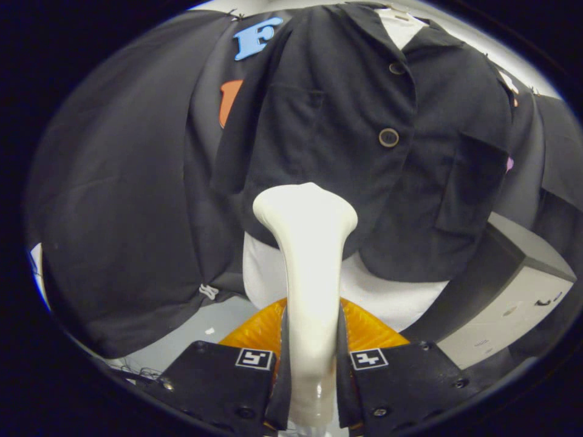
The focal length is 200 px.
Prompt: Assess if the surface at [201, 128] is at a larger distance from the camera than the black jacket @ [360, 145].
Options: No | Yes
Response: Yes

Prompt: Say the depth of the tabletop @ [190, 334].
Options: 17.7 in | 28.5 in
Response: 28.5 in

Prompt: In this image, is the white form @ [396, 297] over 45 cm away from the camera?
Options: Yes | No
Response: No

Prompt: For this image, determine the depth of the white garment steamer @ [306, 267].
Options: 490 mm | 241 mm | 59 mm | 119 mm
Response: 119 mm

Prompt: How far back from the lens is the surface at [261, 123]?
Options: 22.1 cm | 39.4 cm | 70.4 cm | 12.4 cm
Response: 22.1 cm

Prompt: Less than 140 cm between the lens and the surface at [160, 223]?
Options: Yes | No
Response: Yes

